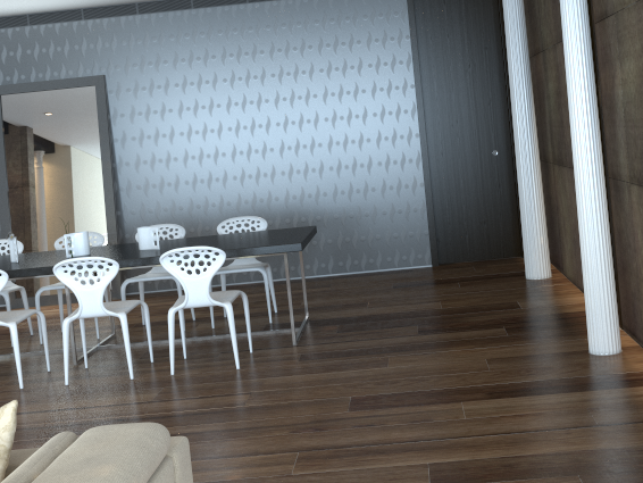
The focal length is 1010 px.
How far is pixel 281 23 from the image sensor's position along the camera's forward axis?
10196 millimetres

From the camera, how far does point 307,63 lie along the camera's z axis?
10220mm

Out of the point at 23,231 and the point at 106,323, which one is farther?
the point at 23,231

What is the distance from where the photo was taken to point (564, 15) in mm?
5821

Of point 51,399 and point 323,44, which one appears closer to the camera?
point 51,399

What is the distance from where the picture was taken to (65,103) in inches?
411

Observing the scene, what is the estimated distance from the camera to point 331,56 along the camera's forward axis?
10192 millimetres

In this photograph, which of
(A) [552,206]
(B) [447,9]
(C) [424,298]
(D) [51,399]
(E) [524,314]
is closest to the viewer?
(D) [51,399]

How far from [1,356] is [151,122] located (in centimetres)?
335

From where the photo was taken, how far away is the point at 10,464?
10.2 feet

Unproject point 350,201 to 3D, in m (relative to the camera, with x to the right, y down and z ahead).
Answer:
(0.30, -0.41, 10.35)

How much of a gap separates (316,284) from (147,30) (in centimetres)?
315

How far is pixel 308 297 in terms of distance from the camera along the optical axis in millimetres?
9259

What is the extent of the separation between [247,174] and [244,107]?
0.69 meters

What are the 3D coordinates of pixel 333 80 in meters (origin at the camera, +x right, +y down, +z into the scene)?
(0.12, -1.65, 10.22)

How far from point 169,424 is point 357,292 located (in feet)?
12.8

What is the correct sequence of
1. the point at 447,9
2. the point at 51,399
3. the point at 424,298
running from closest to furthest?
the point at 51,399
the point at 424,298
the point at 447,9

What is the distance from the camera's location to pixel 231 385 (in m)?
6.24

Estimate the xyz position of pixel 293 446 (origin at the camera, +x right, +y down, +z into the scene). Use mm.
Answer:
(-130, 972, 4915)

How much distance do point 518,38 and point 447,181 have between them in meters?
2.07

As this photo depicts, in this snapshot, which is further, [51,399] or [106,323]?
[106,323]

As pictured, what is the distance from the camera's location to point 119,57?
1037 centimetres

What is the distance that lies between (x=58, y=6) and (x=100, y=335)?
3616 millimetres
